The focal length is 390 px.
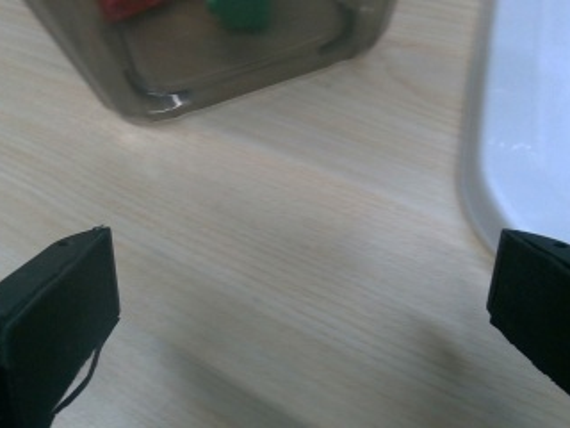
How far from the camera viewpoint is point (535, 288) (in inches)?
2.97

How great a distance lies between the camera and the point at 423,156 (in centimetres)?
14.0

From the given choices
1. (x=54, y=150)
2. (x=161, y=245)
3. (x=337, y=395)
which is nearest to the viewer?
(x=337, y=395)

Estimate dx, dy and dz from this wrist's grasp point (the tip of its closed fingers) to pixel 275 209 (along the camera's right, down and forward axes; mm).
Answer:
(-7, -8, 19)

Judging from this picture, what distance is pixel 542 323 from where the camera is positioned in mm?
74

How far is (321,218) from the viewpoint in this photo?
130 millimetres

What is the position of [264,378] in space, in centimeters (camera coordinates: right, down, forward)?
(-0.6, 4.5, 10.6)

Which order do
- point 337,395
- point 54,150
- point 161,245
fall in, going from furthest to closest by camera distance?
point 54,150
point 161,245
point 337,395

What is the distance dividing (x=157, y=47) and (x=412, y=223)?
5.26 inches

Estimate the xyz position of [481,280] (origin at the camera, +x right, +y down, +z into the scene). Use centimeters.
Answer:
(5.8, 2.0, 11.8)

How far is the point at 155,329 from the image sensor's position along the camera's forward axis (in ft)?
0.373

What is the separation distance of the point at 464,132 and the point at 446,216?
0.120 feet

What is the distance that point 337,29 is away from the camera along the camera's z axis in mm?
172

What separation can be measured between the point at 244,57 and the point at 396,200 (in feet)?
0.297

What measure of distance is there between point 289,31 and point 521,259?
0.457 ft

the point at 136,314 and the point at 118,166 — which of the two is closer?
the point at 136,314

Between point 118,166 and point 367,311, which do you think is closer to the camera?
point 367,311

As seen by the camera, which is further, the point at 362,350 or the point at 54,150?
the point at 54,150

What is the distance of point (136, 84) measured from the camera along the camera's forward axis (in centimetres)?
15.8

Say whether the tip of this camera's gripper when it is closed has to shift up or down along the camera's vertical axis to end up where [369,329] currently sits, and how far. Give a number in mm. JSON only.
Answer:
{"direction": "down", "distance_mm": 26}

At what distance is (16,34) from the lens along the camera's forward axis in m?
0.184

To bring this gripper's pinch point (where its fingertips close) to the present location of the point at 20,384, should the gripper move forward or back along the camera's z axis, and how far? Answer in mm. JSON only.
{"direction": "back", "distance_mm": 59}

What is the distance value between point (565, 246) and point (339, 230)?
0.206 feet

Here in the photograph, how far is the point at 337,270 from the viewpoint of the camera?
121 millimetres

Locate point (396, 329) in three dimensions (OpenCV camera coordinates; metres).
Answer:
(0.032, 0.033, 0.112)

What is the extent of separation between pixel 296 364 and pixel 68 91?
147mm

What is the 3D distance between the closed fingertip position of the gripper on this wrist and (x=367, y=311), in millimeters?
30
